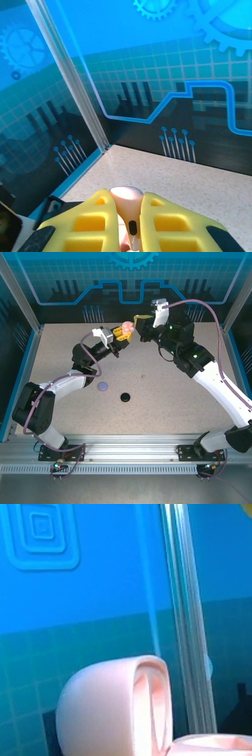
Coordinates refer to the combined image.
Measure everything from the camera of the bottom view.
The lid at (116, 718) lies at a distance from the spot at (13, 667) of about 516 mm.
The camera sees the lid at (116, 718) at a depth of 69 mm.
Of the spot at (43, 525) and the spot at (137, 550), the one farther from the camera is the spot at (137, 550).
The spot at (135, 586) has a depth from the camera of 739 mm.
